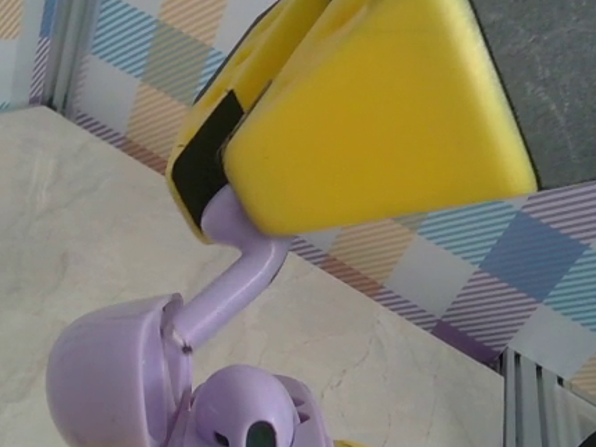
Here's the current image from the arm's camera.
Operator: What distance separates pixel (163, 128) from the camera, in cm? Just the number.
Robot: 79.8
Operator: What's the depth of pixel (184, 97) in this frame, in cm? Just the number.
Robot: 77.3
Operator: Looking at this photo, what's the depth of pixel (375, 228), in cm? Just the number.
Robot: 73.8
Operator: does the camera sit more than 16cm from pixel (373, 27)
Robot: Nope
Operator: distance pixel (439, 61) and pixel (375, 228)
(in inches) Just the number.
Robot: 26.5
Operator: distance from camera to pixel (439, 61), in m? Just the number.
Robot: 0.072
